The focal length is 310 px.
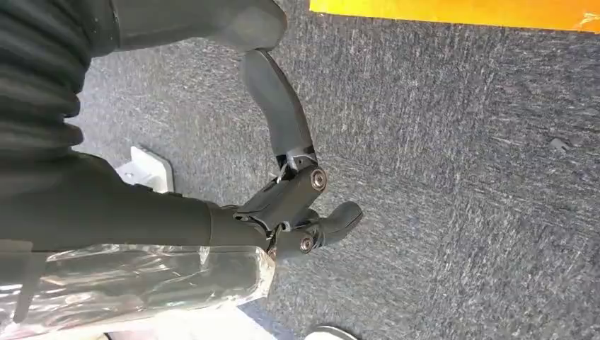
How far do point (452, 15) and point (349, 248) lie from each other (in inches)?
22.63

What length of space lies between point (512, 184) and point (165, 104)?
1123 mm

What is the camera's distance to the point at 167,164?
128.4cm

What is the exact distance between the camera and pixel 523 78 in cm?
48.4

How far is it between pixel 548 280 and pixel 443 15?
20.23 inches

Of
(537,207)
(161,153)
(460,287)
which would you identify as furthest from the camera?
(161,153)

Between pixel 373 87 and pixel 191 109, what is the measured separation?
0.694m

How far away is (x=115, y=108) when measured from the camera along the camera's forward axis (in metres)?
1.420

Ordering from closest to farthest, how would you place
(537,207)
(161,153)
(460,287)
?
(537,207) < (460,287) < (161,153)

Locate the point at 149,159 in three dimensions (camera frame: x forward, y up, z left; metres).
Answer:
(1.310, 0.053, 0.648)

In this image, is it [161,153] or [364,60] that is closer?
[364,60]

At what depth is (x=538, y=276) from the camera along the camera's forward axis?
56.4cm

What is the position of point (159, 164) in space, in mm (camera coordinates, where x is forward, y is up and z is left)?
(1275, 31, 589)

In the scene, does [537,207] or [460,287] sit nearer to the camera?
[537,207]

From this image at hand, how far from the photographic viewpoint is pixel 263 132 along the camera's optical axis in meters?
0.898

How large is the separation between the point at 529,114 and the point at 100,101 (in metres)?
1.704

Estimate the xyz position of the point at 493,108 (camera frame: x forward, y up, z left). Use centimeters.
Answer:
(52.1, 10.9, -33.1)

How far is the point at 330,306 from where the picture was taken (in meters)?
0.936

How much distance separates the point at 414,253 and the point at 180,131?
36.17 inches

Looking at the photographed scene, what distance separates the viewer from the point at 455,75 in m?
0.539

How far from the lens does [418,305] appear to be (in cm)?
74.3

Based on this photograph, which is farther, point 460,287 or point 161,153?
point 161,153

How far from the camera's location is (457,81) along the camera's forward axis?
54.0 centimetres
